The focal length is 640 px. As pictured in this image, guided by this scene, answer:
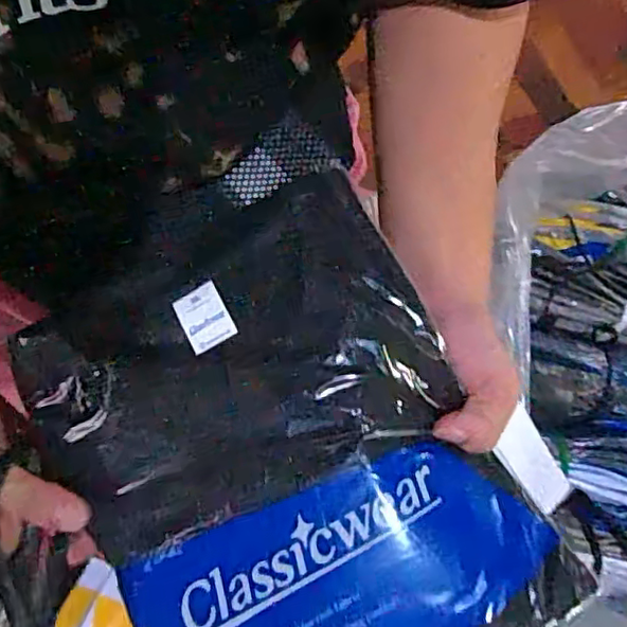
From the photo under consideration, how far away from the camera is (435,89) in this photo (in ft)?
1.135

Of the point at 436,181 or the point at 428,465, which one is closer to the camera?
the point at 428,465

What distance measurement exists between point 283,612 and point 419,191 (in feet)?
0.753

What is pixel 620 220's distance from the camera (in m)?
0.685

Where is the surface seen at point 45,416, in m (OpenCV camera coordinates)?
(-0.144, 0.055, 0.330)

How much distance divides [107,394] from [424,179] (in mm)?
208

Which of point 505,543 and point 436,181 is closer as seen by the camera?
point 505,543

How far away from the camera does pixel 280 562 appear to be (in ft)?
0.999

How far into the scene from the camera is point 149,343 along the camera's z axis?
0.336 m

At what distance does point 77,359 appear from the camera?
1.098ft

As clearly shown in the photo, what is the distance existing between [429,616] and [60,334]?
0.766 feet

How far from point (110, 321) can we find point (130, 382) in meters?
0.035

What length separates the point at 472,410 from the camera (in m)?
0.330

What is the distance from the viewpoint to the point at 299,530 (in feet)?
1.004

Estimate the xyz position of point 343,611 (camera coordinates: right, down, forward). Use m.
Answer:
(0.013, 0.139, 0.299)

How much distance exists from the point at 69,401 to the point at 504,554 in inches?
9.13

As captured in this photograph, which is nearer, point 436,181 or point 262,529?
point 262,529

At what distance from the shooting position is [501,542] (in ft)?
1.036

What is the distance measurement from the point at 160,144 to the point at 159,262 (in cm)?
6.1

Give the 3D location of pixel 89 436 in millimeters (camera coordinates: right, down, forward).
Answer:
(-118, 65, 326)

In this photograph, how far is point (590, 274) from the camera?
0.663 meters
